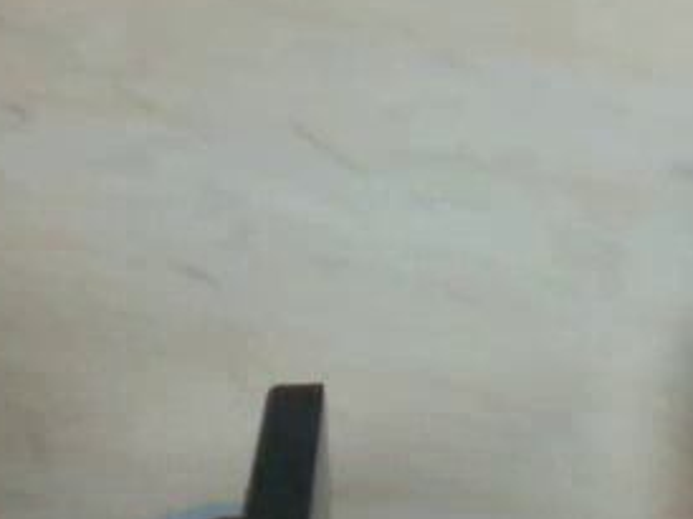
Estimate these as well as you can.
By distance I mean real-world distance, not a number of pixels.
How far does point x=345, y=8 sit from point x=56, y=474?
116 millimetres
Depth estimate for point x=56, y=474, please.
318 millimetres
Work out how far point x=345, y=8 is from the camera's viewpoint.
331 millimetres
